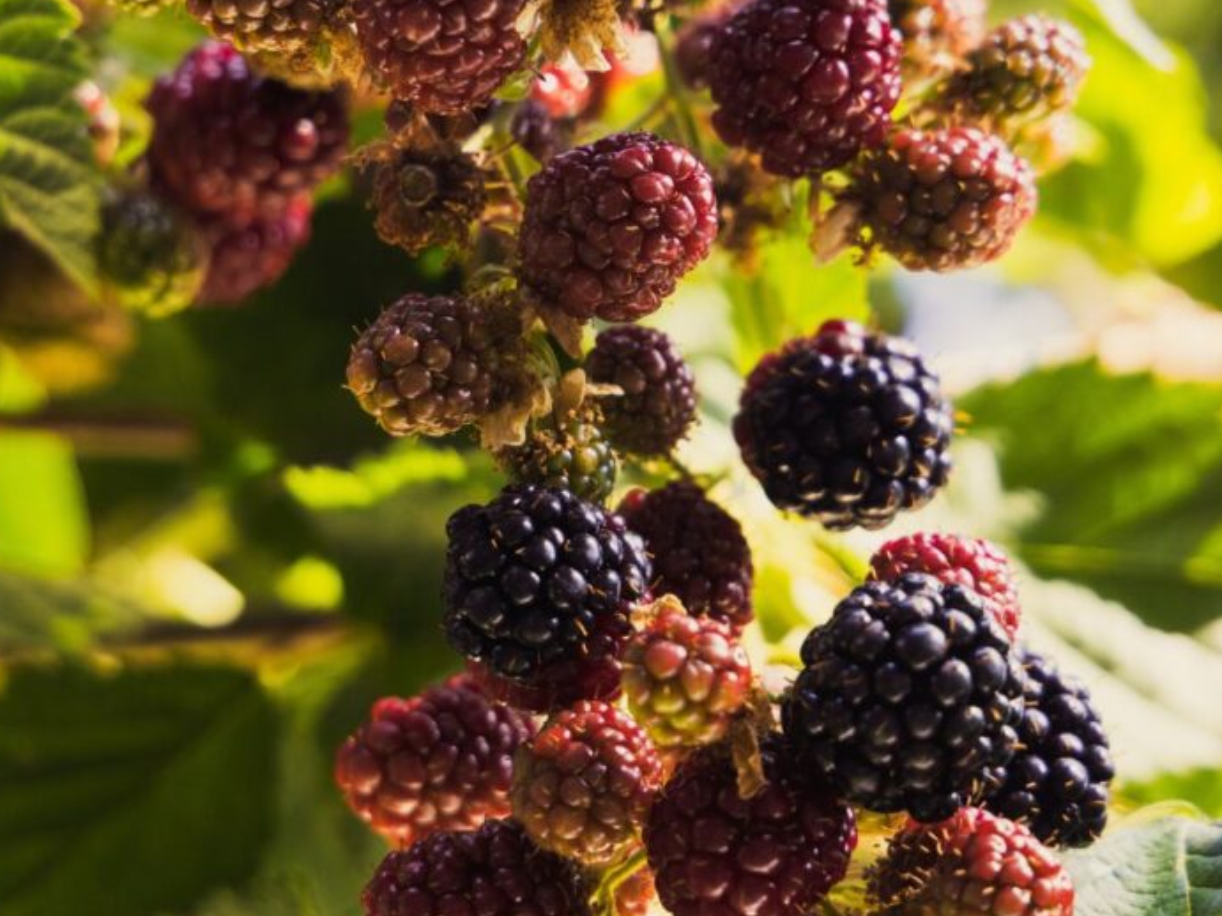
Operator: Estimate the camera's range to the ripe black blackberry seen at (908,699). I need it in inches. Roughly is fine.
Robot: 10
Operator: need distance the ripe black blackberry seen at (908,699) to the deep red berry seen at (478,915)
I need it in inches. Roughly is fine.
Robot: 2
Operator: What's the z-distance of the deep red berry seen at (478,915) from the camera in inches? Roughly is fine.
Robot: 10
